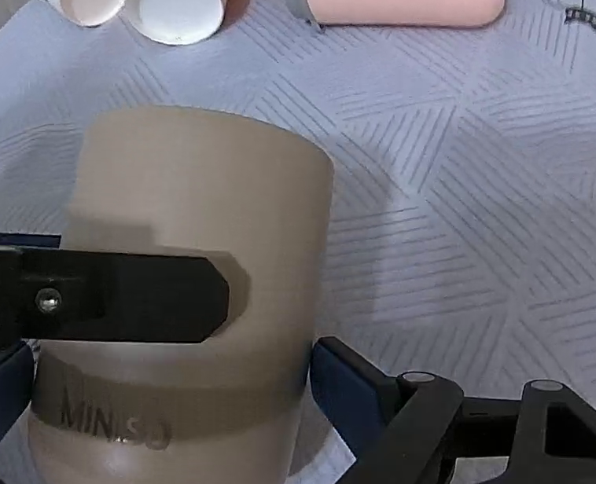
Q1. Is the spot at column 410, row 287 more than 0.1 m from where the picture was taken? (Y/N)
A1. Y.

